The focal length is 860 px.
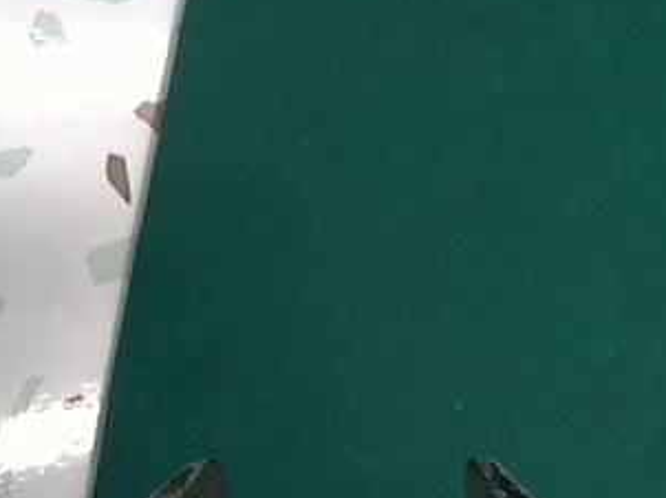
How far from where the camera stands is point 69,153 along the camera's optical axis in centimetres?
21.1

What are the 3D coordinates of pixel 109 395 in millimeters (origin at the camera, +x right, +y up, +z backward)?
(-56, -37, -218)

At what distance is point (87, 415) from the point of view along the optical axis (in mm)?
215

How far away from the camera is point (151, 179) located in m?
0.222

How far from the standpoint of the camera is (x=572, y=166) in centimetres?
30.8

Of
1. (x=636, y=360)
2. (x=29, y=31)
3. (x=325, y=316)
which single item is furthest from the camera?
(x=636, y=360)

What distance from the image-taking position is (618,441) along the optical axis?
0.335m

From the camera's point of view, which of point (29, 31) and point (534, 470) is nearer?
point (29, 31)

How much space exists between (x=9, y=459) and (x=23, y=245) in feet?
0.166

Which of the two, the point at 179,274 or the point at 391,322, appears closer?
the point at 179,274

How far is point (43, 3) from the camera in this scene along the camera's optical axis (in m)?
0.206

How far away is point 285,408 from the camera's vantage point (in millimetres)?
246

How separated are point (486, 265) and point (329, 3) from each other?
9.9 cm

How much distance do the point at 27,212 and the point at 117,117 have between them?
0.105 ft

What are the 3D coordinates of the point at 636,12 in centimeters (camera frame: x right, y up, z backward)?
(11.4, 8.9, -32.3)

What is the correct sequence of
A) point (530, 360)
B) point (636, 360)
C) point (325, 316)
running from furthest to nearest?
point (636, 360) → point (530, 360) → point (325, 316)

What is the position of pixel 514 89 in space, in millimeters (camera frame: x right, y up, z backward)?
(61, 53, -290)

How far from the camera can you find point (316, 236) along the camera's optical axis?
0.249m

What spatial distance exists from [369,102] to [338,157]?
20 mm

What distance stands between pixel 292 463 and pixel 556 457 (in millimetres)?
117

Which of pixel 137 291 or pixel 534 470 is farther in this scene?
pixel 534 470

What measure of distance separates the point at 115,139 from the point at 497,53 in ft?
0.432

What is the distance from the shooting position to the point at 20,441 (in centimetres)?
20.6
